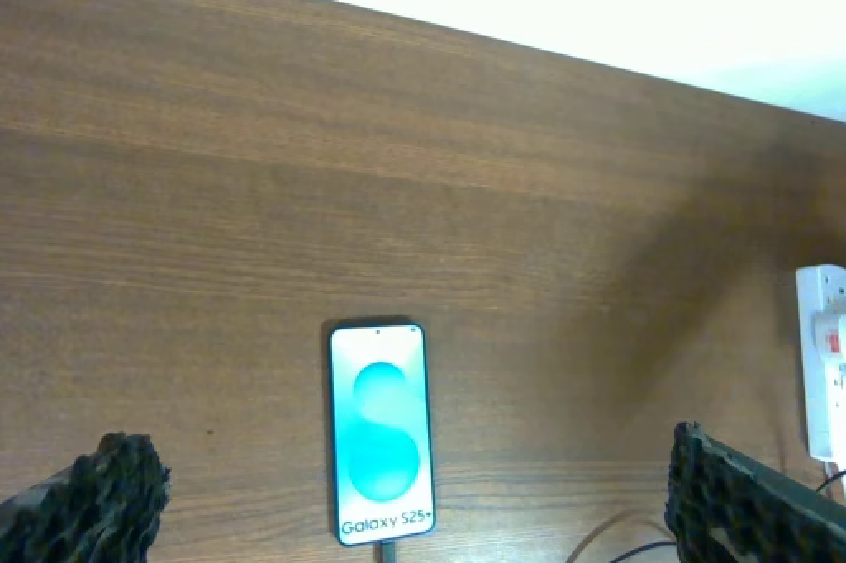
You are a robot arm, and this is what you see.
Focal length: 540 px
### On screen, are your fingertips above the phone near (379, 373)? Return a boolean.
False.

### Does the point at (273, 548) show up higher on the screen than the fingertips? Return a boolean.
False.

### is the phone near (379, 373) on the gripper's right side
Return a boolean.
false

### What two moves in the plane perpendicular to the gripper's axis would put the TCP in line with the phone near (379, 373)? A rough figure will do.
Move the gripper 1 inch left and 7 inches down.

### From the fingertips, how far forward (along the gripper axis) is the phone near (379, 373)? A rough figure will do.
Something like 10 inches.

